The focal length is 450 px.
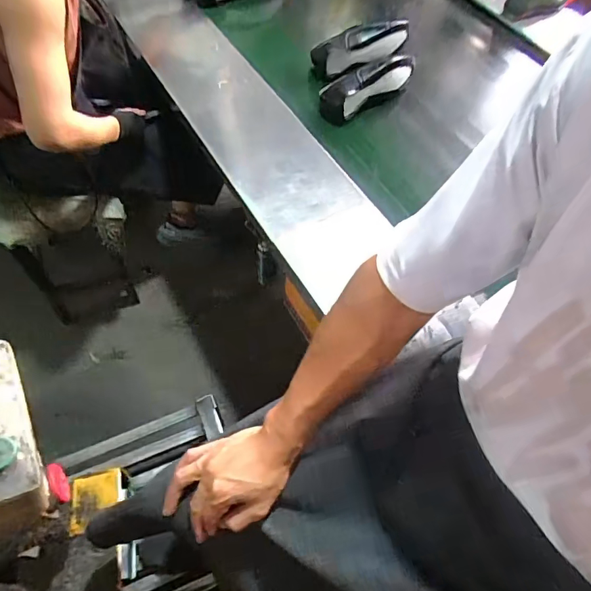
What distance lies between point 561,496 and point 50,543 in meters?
0.93

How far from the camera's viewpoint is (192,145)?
1236 millimetres

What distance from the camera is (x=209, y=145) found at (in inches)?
34.87

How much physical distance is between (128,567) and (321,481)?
64.8 cm

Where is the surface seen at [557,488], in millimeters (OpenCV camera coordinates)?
(216, 160, 369)

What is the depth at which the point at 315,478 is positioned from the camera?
54.7 cm

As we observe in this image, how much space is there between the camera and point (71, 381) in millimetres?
1379

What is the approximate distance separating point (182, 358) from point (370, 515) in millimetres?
1079

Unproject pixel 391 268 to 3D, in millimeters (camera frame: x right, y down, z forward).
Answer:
(87, -25, 404)

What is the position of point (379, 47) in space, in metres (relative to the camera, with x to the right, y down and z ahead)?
(0.223, -0.660, 1.191)

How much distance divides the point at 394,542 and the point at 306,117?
35.58 inches

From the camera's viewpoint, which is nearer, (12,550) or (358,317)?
(358,317)

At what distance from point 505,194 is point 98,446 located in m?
1.07

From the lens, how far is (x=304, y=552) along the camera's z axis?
0.54 meters

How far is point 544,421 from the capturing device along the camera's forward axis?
0.36 meters

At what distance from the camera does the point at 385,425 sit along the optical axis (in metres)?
0.55

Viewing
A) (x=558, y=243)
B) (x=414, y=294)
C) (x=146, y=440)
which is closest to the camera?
(x=558, y=243)

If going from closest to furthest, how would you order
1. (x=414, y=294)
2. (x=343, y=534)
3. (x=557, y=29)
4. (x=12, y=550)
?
(x=414, y=294)
(x=343, y=534)
(x=12, y=550)
(x=557, y=29)

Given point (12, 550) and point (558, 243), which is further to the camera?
point (12, 550)

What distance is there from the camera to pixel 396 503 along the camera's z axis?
0.55 m

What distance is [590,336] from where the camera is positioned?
0.975ft

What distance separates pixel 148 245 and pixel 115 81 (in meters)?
0.52

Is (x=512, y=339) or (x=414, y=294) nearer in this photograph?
(x=512, y=339)
